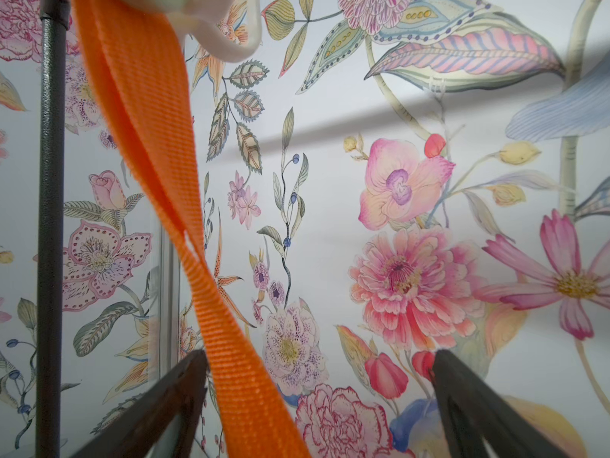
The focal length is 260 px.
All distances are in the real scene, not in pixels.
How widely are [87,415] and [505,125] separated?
73.2 cm

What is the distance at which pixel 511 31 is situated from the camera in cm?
17.7

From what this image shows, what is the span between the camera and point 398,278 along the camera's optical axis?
0.24 metres

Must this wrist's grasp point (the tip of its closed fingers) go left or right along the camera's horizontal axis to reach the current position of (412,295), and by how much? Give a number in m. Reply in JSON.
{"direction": "right", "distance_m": 0.093}

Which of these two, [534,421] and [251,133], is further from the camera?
[251,133]

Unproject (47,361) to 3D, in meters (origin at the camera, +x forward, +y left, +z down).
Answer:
(0.250, 0.233, 0.112)

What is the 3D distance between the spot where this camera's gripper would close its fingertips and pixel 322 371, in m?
0.23

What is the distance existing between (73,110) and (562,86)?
661 mm

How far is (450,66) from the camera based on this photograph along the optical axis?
0.21m

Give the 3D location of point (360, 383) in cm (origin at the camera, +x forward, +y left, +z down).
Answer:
(26.7, -5.8, 14.8)

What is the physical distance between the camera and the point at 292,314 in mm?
337

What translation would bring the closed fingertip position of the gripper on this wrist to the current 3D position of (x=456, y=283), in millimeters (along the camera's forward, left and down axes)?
(107, -118, -6)

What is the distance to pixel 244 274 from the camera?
41.5 centimetres

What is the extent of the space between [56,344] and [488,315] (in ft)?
1.24

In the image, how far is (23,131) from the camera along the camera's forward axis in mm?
427

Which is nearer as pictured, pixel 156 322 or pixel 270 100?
pixel 270 100

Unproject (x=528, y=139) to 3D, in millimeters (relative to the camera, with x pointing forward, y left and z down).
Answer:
(171, -159, -59)

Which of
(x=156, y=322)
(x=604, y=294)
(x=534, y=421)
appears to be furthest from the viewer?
(x=156, y=322)

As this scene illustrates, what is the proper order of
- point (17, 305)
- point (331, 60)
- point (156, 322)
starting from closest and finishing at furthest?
point (331, 60)
point (17, 305)
point (156, 322)

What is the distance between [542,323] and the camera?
169 millimetres

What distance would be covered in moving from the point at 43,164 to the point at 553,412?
0.44m

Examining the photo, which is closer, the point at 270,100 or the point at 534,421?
the point at 534,421

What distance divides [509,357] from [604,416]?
0.163 feet

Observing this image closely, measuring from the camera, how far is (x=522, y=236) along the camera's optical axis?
0.17m

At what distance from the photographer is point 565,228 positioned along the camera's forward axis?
0.522 feet

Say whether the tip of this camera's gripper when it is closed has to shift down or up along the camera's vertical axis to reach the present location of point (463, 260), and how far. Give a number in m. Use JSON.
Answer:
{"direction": "up", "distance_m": 0.024}

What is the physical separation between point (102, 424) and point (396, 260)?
0.62m
